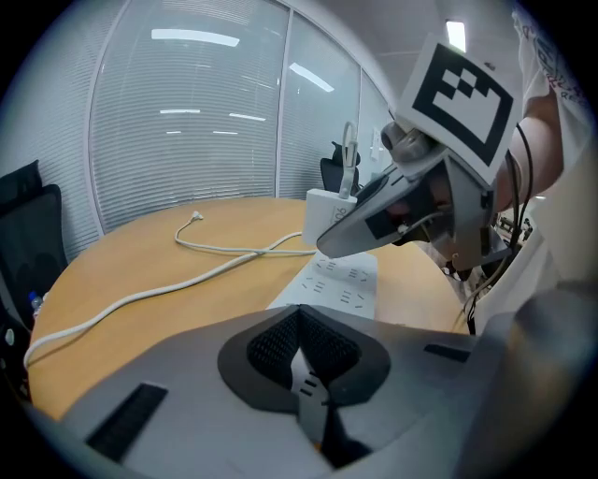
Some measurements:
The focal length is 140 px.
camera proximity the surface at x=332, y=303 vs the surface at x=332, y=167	The surface at x=332, y=303.
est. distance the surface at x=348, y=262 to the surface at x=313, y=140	115.7 cm.
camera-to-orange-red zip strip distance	Not in the image.
